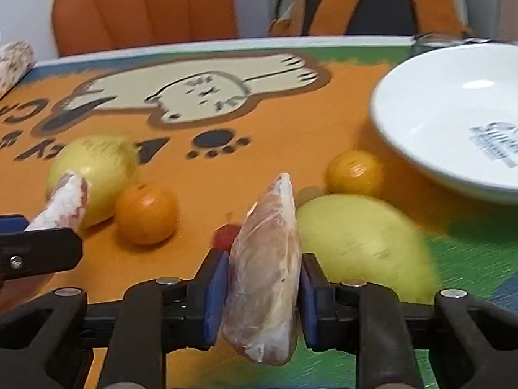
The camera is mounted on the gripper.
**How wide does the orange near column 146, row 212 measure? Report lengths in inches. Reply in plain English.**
A gripper closing on the orange near column 146, row 212 needs an opening of about 1.7 inches.

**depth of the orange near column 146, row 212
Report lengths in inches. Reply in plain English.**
In camera coordinates, the orange near column 146, row 212 has a depth of 11.2 inches.

